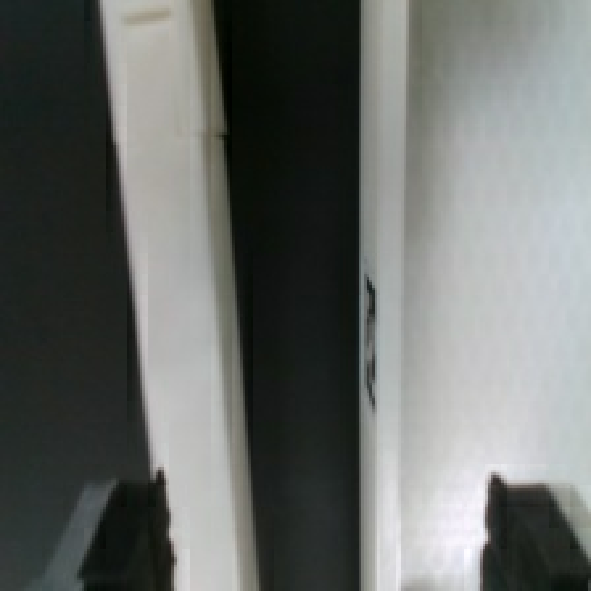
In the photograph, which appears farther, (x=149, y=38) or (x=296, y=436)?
(x=296, y=436)

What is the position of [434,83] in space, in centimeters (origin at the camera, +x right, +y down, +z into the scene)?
(4.0, -3.5, 12.4)

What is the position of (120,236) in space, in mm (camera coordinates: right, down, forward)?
(-57, -10, 132)

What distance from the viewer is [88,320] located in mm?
136

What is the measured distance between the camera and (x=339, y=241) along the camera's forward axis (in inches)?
5.16

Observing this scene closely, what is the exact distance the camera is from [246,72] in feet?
0.412

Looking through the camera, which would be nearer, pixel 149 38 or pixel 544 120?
pixel 149 38

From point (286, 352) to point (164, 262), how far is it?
4.7cm

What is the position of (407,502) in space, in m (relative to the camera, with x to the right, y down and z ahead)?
(0.036, 0.040, 0.140)

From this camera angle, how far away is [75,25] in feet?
0.409

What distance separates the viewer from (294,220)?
13.1cm

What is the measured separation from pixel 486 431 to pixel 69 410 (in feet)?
0.452

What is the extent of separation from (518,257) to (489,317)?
0.044 ft

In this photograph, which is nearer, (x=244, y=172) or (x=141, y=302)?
(x=141, y=302)

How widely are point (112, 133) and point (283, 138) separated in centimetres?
5.3

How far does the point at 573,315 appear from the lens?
0.132 m

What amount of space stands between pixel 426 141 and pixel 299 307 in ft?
0.158

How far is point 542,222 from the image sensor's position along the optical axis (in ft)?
0.422

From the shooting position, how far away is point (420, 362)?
13.4cm

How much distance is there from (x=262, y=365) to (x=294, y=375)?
0.011 meters

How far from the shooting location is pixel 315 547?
14.4 cm
